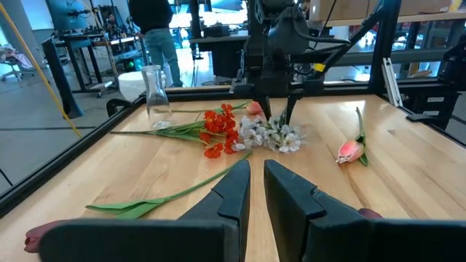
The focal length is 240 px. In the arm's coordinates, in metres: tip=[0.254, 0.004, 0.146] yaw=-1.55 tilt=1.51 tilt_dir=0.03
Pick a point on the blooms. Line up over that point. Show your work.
Blooms: at (273, 136)
Where the gripper would land: below the picture
Offset right in the picture ≈ 0.054 m
Offset up in the picture ≈ 0.322 m
Picture right, in the arm's axes = (cos(yaw), sin(yaw)) = (cos(-1.55), sin(-1.55)) = (0.021, -1.000)
Picture up, in the arm's axes = (-sin(yaw), cos(yaw)) = (1.000, 0.021)
Move = offset right * picture right + offset up * picture up = 0.054 * (0.021, -1.000) + 0.322 * (1.000, 0.021) = (0.323, -0.047) m
Target = tip + move = (0.254, 0.004) + (0.323, -0.047) = (0.577, -0.043) m
Length of the move = sqrt(0.323^2 + (-0.047)^2) = 0.326 m
Already lined up (within 0.02 m)? 0.326 >= 0.02, so no
